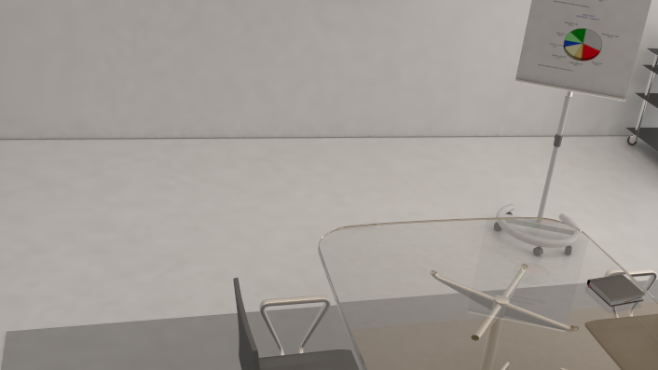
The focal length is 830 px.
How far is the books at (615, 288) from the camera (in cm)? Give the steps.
Edge pixels: (587, 281), (644, 294)
Real span ≈ 24.8 cm
Span in the image = sqrt((644 - 587)^2 + (294 - 281)^2) = 58 px
Distance = focal length * real span / span in the image = 830 * 24.8 / 58 = 354.9 cm
